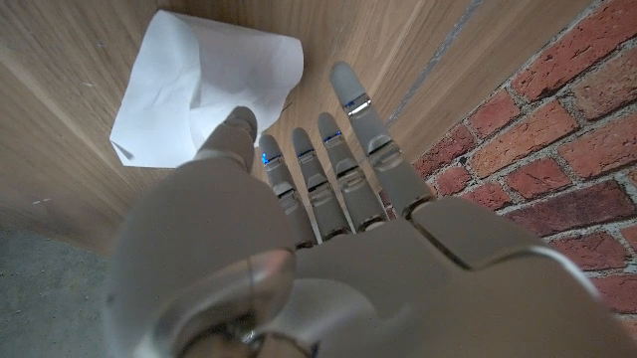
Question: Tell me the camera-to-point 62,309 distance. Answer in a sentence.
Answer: Point 62,309 lies at roughly 668 millimeters from the camera.

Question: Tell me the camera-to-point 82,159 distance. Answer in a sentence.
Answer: Point 82,159 lies at roughly 189 millimeters from the camera.

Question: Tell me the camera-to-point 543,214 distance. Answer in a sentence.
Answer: Point 543,214 lies at roughly 434 millimeters from the camera.

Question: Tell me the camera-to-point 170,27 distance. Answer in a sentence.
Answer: Point 170,27 lies at roughly 128 millimeters from the camera.

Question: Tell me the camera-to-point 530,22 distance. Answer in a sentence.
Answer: Point 530,22 lies at roughly 297 millimeters from the camera.

